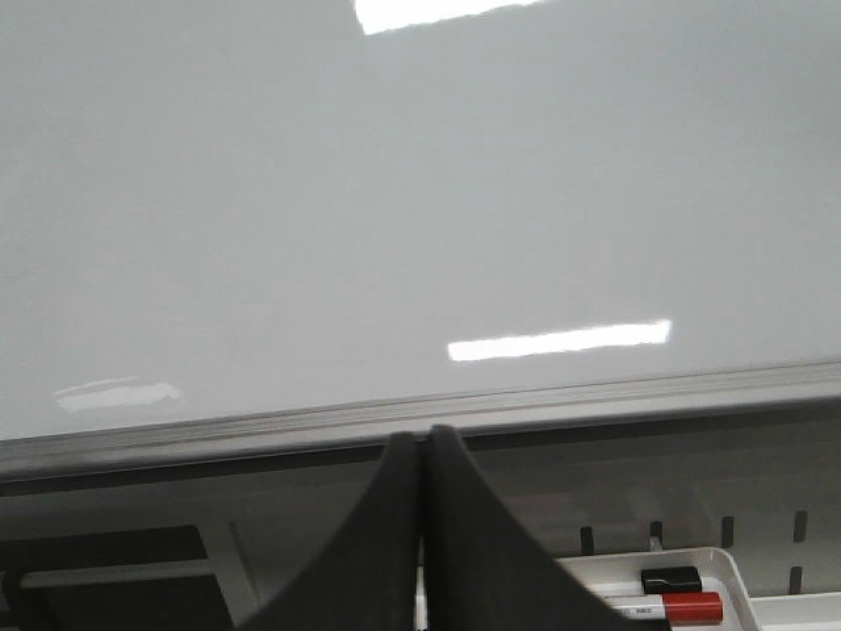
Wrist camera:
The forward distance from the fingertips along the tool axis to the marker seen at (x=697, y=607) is 175 mm.
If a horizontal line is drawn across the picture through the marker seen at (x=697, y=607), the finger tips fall above it.
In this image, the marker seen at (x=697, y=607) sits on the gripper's right.
